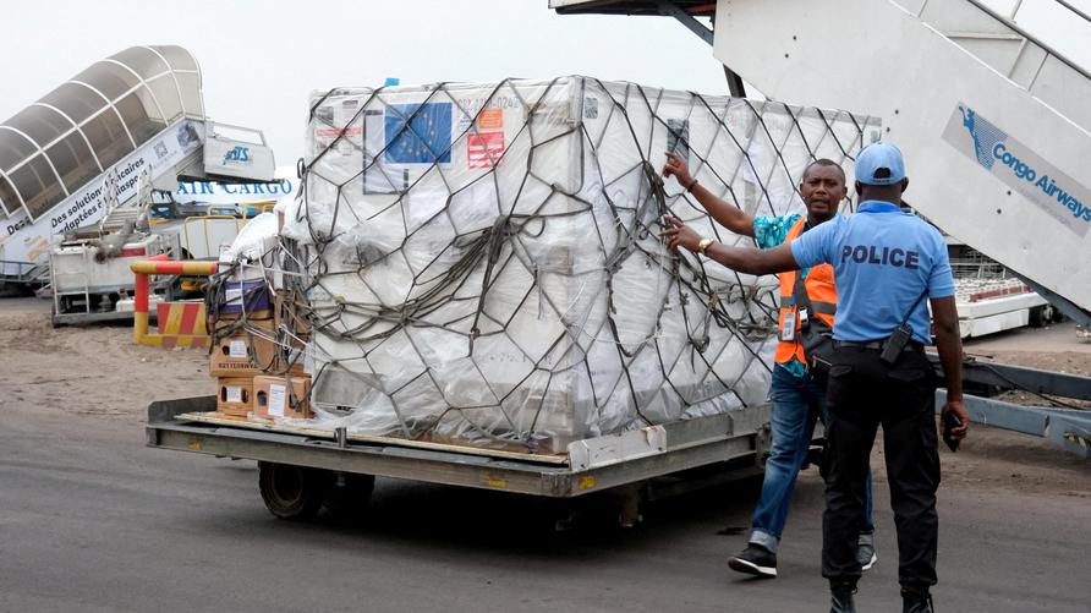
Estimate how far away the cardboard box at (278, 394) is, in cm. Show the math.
Edges: (253, 397), (310, 397)
Real size ~ 34.6 cm
Size in the image = 310 - 253 = 57 px
Focal length ~ 1280 px
Depth = focal length * real size / size in the image = 1280 * 34.6 / 57 = 777.0 cm
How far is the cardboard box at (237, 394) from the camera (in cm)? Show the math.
Edges: (234, 376), (234, 417)
Real size ~ 25.3 cm
Size in the image = 417 - 376 = 41 px
Depth = focal length * real size / size in the image = 1280 * 25.3 / 41 = 789.9 cm
